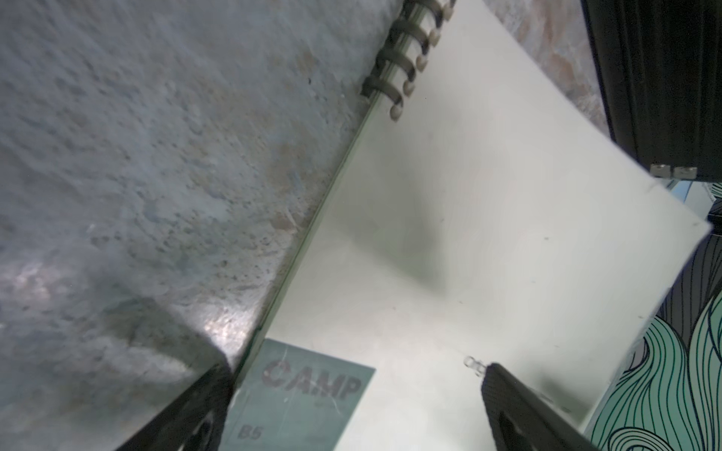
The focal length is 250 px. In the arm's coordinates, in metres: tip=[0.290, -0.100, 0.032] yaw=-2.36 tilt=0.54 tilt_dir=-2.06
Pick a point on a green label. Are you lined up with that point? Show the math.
Green label: pixel (305, 393)
Where the gripper would land: (336, 341)
Offset right in the image ≈ -0.015 m
Offset up in the image ≈ -0.020 m
Image right, in the arm's axes = (cos(yaw), sin(yaw)) = (cos(-2.36), sin(-2.36)) = (-0.710, -0.704)
Image up, in the arm's axes = (-sin(yaw), cos(yaw)) = (0.704, -0.710)
Move = offset right · image right + offset up · image up = -0.015 · (-0.710, -0.704) + (-0.020) · (0.704, -0.710) = (-0.003, 0.025) m
New position = tip + move = (0.290, -0.100) + (-0.003, 0.025) = (0.287, -0.075) m
Length of the move = √((-0.003)² + 0.025²) = 0.025 m
Lined up (within 0.02 m)? 0.025 ≥ 0.02, so no
